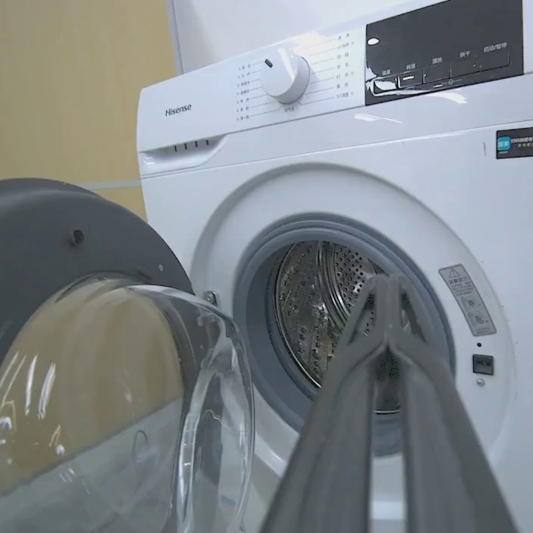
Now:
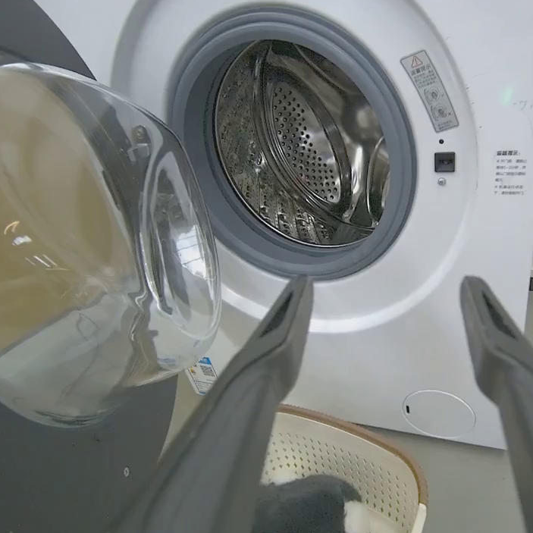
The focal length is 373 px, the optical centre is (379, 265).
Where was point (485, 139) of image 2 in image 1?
[522, 354]
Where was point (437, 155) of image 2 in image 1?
[476, 357]
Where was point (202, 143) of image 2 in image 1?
[261, 309]
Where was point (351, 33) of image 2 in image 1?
[395, 244]
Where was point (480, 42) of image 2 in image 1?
[514, 268]
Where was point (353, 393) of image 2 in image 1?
out of view
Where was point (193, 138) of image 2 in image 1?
[254, 307]
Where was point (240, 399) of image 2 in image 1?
on the gripper
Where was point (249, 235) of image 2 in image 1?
[292, 396]
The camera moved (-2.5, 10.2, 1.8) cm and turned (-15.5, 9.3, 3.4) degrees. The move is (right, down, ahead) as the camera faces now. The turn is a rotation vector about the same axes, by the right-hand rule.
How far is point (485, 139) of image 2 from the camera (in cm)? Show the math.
Same point in image 1: (522, 354)
Lens distortion: small
Without the rotation = (522, 354) rotated by (15.5, -9.3, -3.4) degrees = (455, 243)
Parallax in y = 243 - 139 = 104 px
Pixels from centre = 243 - 265 = -22 px
Depth = (focal length × move down - pixels from centre × move ahead) / parallax = (373 × 10.2 - (-22) × 1.8) / 104 = (3804.6 - (-39.6)) / 104 = 3844.2 / 104 = 37.0 cm
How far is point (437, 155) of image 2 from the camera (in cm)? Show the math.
Same point in image 1: (476, 357)
Lens distortion: small
Without the rotation = (476, 357) rotated by (15.5, -9.3, -3.4) degrees = (413, 249)
Parallax in y = 249 - 155 = 94 px
Pixels from centre = 249 - 265 = -16 px
Depth = (focal length × move down - pixels from centre × move ahead) / parallax = (373 × 10.2 - (-16) × 1.8) / 94 = (3804.6 - (-28.8)) / 94 = 3833.4 / 94 = 40.8 cm
